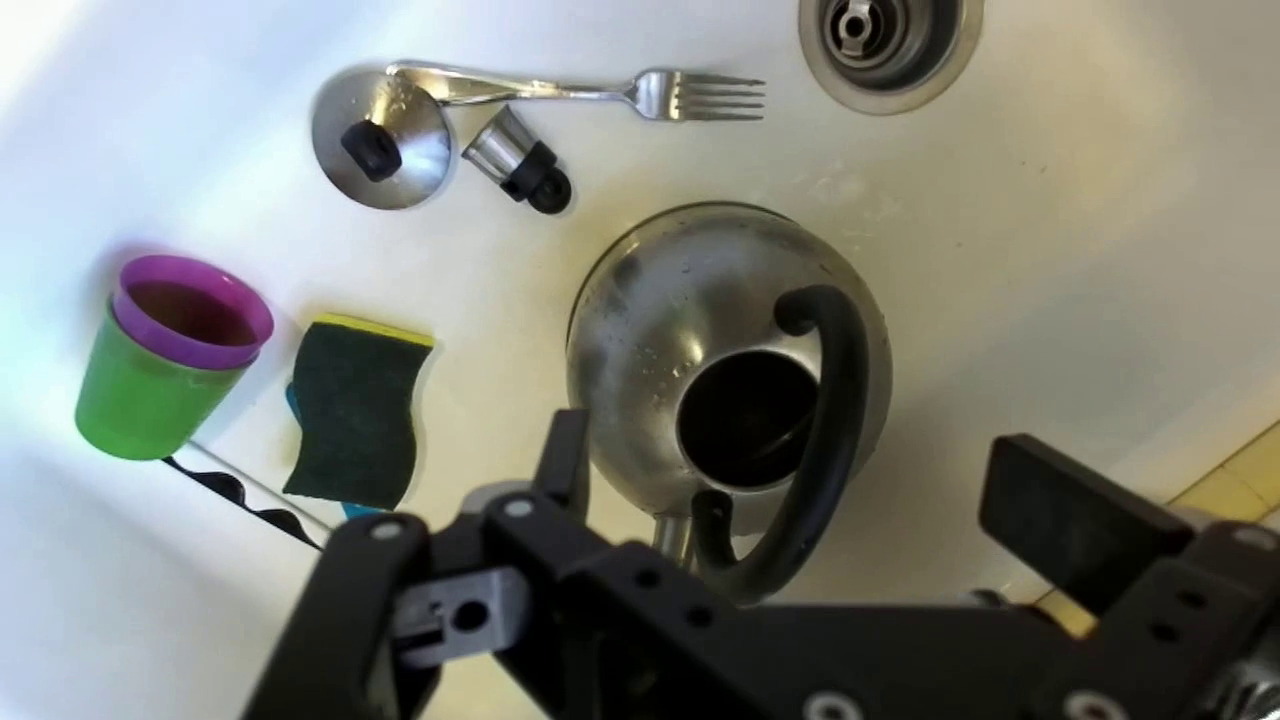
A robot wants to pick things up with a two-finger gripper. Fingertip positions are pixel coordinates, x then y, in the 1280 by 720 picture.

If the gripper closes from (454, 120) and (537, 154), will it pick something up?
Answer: No

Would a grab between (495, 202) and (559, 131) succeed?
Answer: Yes

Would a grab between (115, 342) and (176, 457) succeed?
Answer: No

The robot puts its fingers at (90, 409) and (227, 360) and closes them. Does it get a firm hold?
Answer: No

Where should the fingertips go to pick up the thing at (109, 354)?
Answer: [[81, 333], [235, 414]]

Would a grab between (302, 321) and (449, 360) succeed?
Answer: No

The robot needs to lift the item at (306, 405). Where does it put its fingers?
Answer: [[288, 394], [434, 418]]

